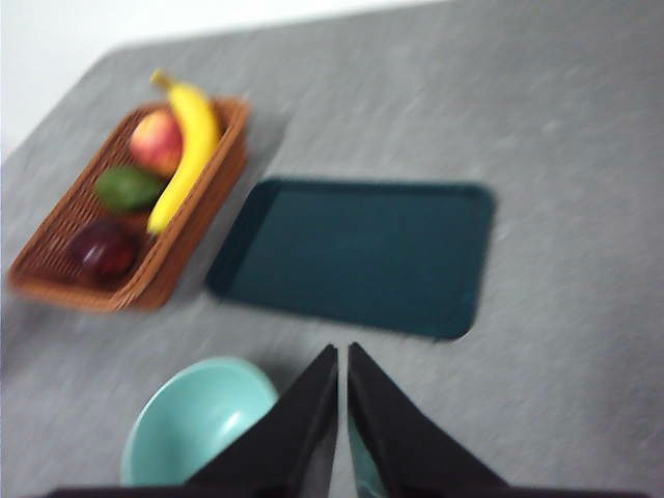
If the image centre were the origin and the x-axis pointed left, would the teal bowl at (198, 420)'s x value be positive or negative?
positive
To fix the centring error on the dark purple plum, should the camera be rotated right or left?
left
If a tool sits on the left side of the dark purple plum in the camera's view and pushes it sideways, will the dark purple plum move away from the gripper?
no
